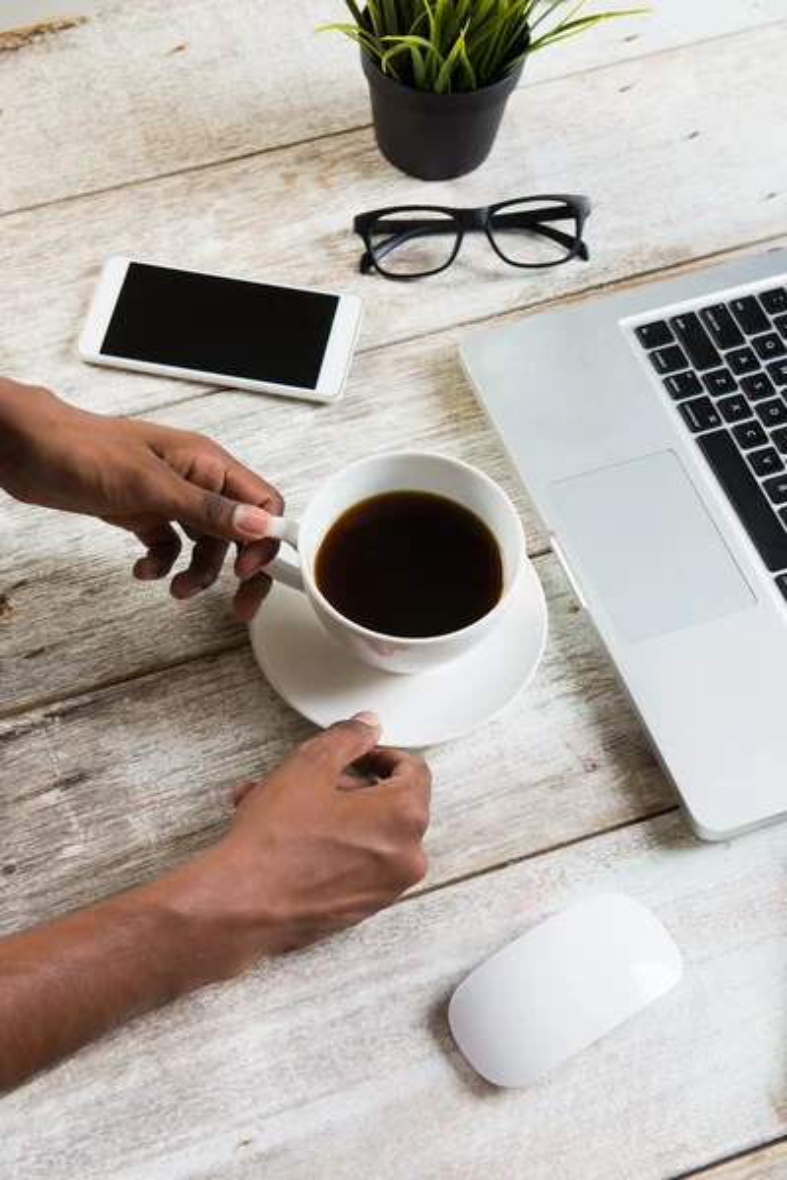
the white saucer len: 0.13 m
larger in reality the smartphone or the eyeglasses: the smartphone
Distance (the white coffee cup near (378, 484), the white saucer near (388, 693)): 0.10 m
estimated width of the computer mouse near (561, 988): 0.06 m
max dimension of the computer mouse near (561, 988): 0.11 m
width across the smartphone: 0.06 m
